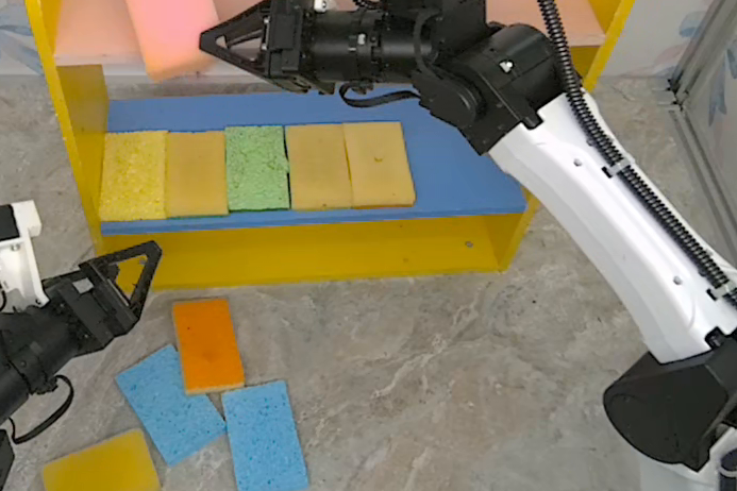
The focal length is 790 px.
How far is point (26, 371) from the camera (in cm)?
61.9
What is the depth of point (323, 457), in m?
0.87
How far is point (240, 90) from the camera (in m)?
1.22
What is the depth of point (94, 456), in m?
0.86
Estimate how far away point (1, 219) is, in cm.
65.4
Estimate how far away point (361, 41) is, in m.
0.60
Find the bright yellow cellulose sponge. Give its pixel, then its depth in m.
(133, 167), 0.924 m
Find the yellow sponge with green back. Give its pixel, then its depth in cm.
(196, 159), 93.1 cm
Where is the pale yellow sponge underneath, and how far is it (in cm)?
(321, 172), 91.7 cm
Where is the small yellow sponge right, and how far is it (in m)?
(380, 167), 0.922 m
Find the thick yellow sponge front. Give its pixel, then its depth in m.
(89, 484), 0.842 m
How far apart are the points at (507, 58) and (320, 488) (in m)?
0.54
